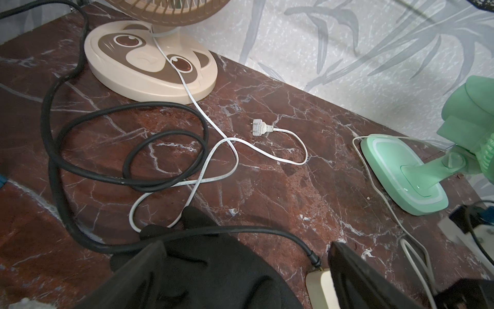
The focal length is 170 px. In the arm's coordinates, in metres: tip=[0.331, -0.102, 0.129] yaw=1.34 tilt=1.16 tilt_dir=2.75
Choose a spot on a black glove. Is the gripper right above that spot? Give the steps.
Black glove: pixel (209, 267)
Going straight down, the gripper lands at: (210, 273)
Offset right in the picture: about -0.001 m
Offset up in the picture: about 0.005 m
Picture right, in the arm's axes = (cos(yaw), sin(yaw)) = (cos(1.34), sin(1.34)) = (0.229, 0.973)
Picture up, in the arm's axes = (-sin(yaw), cos(yaw)) = (-0.973, 0.229)
Move = offset right * picture right + offset up * picture up = -0.001 * (0.229, 0.973) + 0.005 * (-0.973, 0.229) = (-0.005, 0.000) m
New position = tip + move = (0.331, -0.102) + (-0.005, 0.000) = (0.326, -0.102) m
Distance to move = sqrt((-0.005)^2 + 0.000^2) = 0.005 m
Lined up (within 0.02 m)? 0.005 < 0.02, so yes
